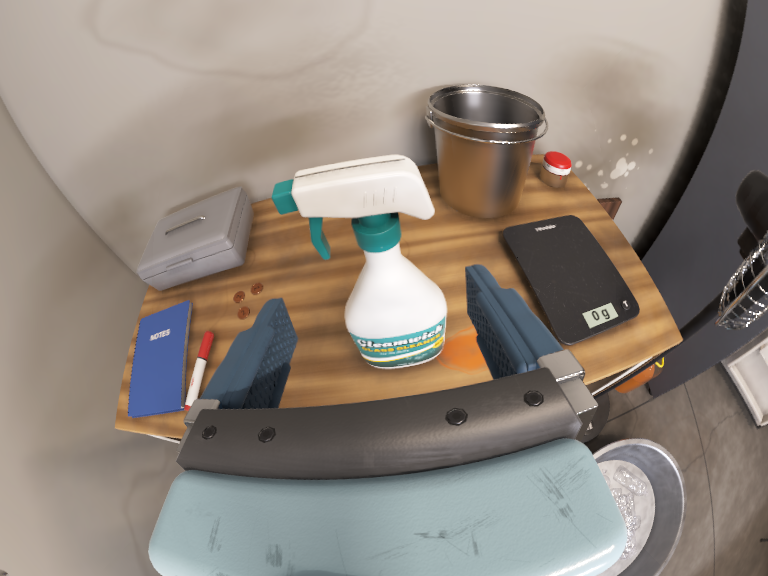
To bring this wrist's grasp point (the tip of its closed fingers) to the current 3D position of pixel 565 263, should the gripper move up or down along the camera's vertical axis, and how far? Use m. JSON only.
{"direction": "up", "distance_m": 0.047}

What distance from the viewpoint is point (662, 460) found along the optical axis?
0.620 meters

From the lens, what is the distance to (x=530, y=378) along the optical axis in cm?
6.1

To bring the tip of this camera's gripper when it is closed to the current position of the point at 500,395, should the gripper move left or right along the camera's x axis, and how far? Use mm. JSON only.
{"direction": "right", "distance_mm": 30}

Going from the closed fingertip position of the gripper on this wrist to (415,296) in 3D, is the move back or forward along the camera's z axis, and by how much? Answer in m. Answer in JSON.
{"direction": "forward", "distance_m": 0.099}

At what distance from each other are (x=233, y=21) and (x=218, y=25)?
29 mm

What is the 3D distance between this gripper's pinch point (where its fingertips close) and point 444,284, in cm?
29.1

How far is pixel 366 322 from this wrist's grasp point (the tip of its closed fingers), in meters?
0.121

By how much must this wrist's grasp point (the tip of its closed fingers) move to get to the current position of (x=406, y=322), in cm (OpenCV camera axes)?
(2.5, 2.3, 11.8)

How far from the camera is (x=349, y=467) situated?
0.164 ft

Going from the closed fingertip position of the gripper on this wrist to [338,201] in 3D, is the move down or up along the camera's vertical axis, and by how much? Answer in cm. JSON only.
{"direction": "up", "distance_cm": 6.0}

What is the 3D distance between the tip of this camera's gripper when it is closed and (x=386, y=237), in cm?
5.8

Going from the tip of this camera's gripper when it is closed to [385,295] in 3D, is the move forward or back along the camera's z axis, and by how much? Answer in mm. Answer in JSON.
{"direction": "forward", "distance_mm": 87}

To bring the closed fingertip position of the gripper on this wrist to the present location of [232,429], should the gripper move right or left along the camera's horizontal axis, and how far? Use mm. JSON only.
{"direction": "left", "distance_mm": 34}

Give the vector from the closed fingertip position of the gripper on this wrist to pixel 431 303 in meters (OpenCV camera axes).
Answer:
(0.048, 0.005, 0.115)

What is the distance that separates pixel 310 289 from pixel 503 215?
357 mm

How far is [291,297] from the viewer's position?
0.455 metres

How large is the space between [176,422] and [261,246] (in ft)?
1.171

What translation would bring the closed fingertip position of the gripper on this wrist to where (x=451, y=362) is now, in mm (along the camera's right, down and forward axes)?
(90, 85, 207)

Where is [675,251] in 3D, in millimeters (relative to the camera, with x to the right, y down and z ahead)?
(1039, -130, 681)
